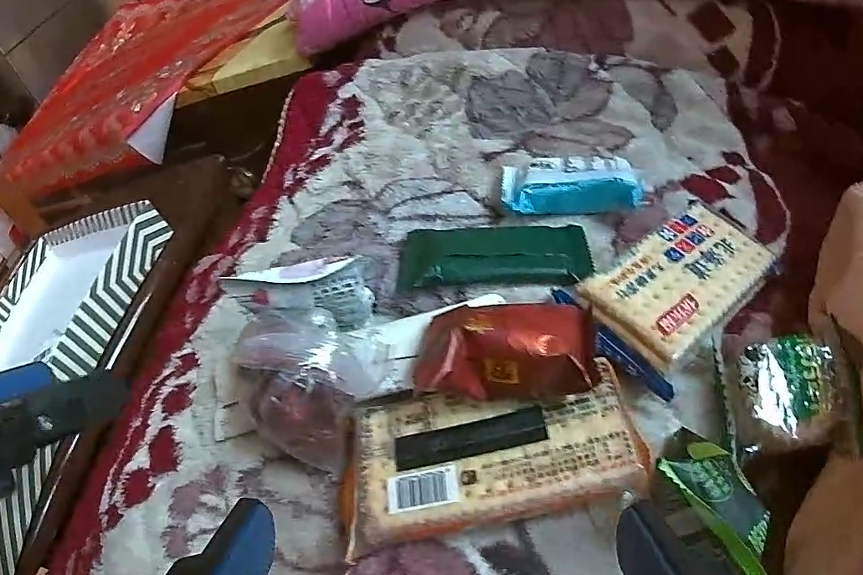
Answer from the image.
Input: To be horizontally centred in the wrist-camera photo, does the striped tray seen at <91, 337> need to move right or left?
Output: right
Input: Which way, left or right, should the dark green packet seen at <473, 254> be dragged across the image to reach the striped tray seen at <91, 337>?
Output: left
